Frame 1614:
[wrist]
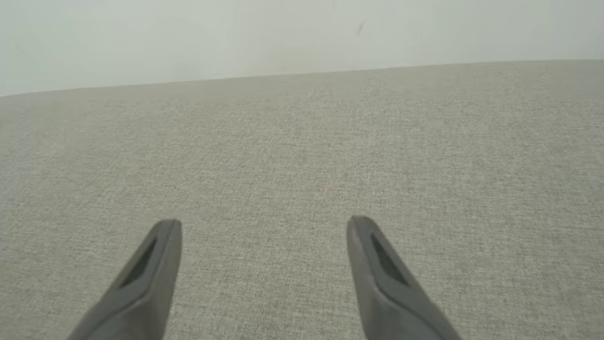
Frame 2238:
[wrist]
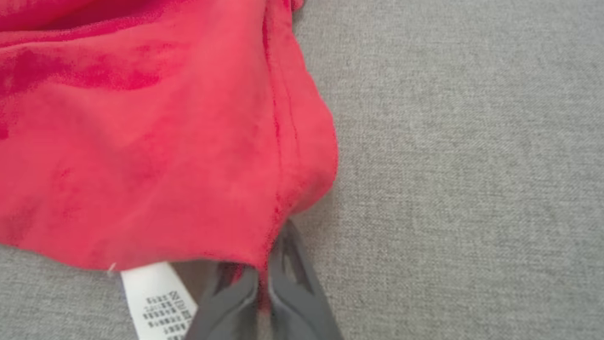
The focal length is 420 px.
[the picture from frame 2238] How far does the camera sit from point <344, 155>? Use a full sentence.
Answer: Judging by eye, point <344, 155> is 16 centimeters from the camera.
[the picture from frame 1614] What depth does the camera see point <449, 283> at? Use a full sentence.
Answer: Seen from the camera, point <449, 283> lies at a depth of 18 centimeters.
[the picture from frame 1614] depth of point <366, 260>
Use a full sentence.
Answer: The camera sees point <366, 260> at a depth of 9 centimeters.
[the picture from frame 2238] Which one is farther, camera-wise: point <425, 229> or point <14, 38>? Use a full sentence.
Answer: Of point <425, 229> and point <14, 38>, the camera is farther from point <14, 38>.
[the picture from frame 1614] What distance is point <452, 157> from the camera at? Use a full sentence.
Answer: Point <452, 157> has a depth from the camera of 25 centimeters.
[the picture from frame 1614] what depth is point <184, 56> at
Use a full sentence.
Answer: Judging by eye, point <184, 56> is 65 centimeters from the camera.
